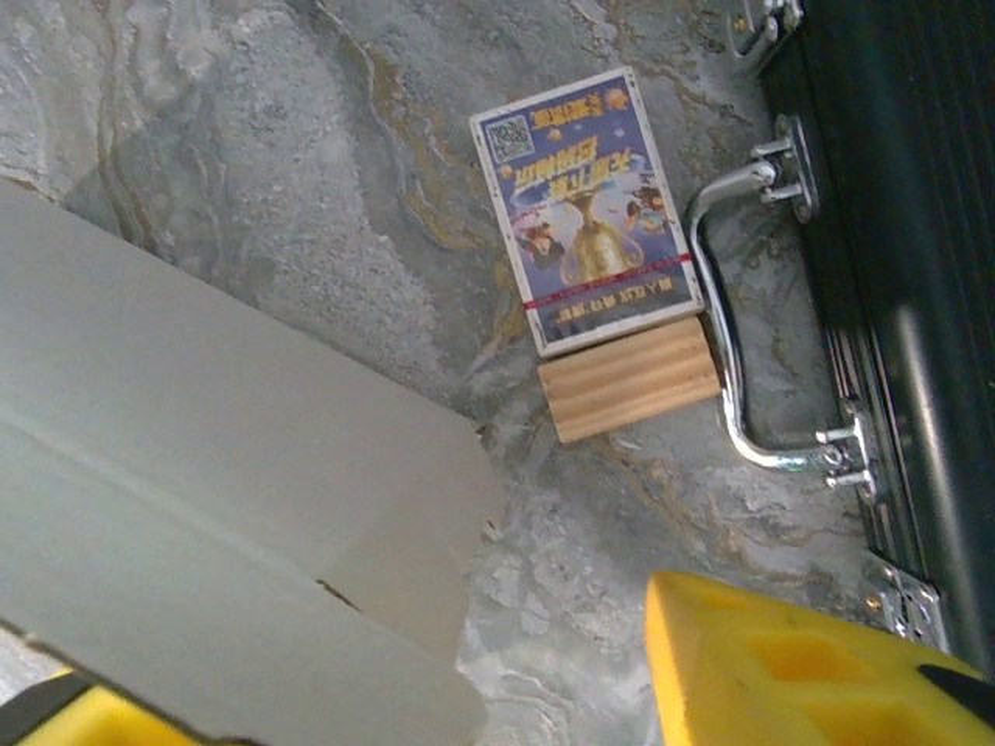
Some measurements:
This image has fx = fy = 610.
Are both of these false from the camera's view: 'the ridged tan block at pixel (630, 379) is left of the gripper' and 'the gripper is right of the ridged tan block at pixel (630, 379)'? yes
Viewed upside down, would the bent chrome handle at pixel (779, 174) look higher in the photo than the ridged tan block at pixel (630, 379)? no
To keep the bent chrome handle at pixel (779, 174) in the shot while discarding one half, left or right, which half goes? left
